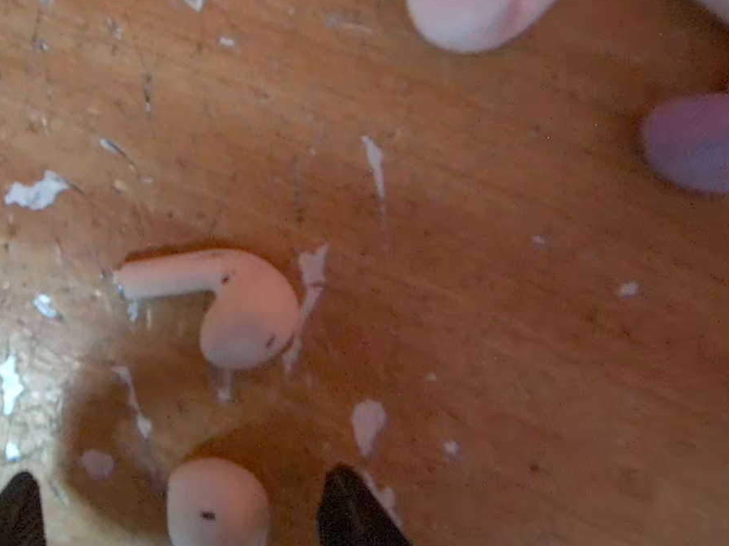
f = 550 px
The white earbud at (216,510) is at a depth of 9.7 cm.
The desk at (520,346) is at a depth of 11.3 cm.
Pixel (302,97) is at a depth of 9.4 cm.
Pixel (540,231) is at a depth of 10.9 cm.
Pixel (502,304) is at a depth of 11.1 cm.
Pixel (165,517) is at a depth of 10.6 cm.
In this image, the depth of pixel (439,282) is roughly 10.7 cm.
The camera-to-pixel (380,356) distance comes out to 10.8 cm.
